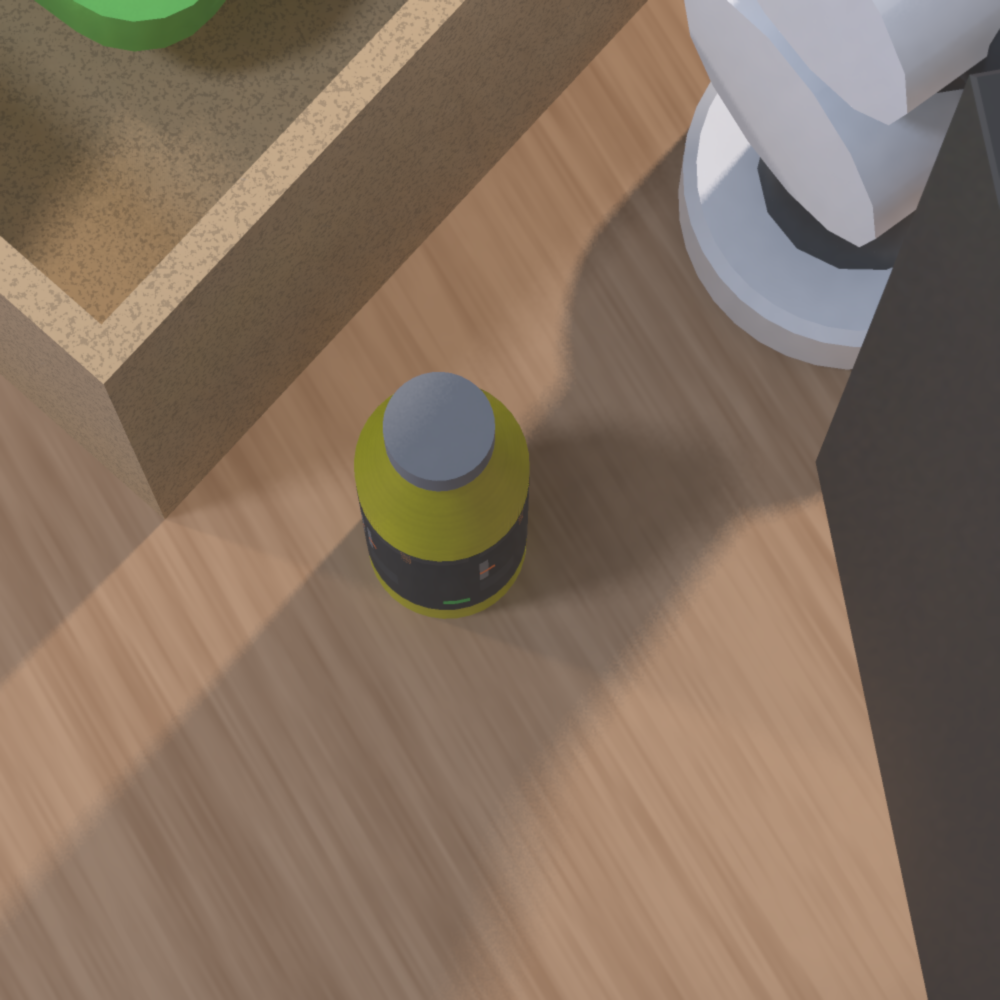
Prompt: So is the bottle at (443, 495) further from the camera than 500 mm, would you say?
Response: Yep

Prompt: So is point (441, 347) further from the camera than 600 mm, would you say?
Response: Yep

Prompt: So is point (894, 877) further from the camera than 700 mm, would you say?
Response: Yep

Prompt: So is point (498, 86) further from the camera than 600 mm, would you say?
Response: Yep

